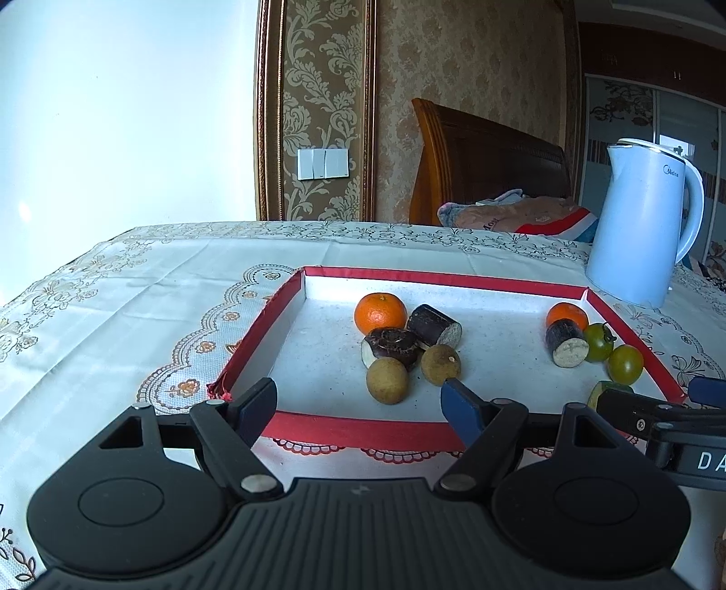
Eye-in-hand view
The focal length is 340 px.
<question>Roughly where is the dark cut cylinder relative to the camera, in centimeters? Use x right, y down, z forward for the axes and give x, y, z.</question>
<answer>(5.6, 1.8, 24.9)</answer>
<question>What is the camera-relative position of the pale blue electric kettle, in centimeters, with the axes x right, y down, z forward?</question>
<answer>(39.1, -10.9, 33.5)</answer>
